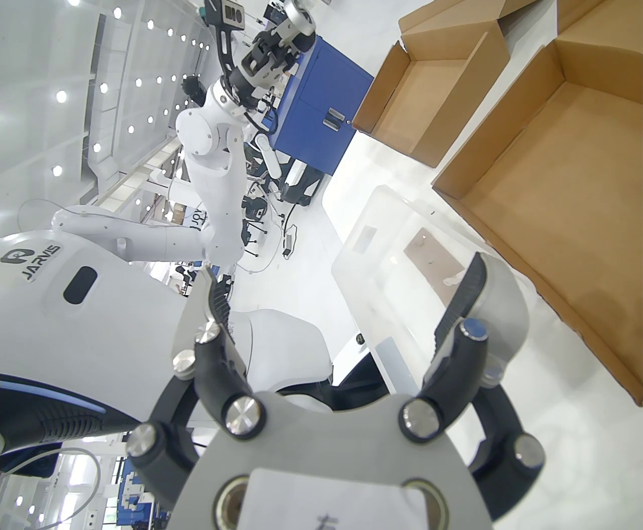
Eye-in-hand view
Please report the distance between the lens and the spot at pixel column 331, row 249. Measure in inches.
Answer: 91.1 in
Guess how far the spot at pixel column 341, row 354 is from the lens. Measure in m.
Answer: 1.129 m
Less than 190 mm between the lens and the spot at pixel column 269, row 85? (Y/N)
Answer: N
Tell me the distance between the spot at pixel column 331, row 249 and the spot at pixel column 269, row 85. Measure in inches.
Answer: 77.1 in
